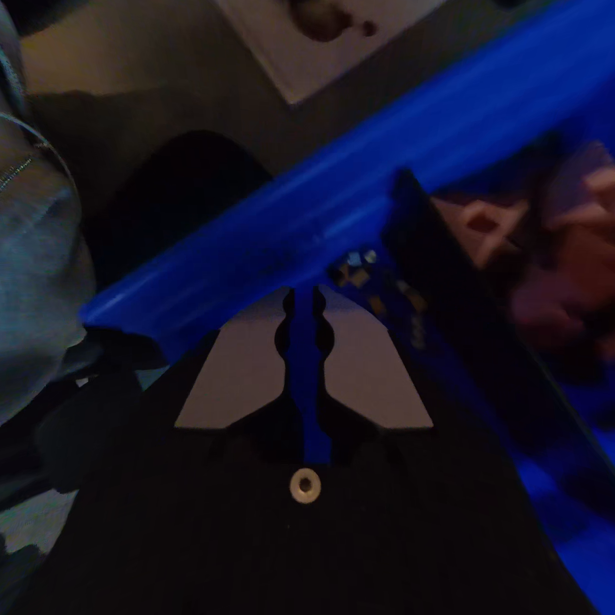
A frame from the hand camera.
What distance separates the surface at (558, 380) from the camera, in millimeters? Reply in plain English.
From the viewpoint of this photo, the surface at (558, 380) is 170 millimeters away.
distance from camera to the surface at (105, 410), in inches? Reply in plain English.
The z-distance from the camera to the surface at (105, 410) is 11.2 inches.
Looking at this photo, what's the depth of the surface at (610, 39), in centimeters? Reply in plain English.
The range from the camera to the surface at (610, 39) is 10.5 centimeters.
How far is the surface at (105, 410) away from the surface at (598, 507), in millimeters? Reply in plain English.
Taking depth into account, the surface at (105, 410) and the surface at (598, 507) are 397 millimeters apart.
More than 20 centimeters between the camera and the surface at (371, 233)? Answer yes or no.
no
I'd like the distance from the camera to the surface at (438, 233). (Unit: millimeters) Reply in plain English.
The surface at (438, 233) is at a depth of 110 millimeters.
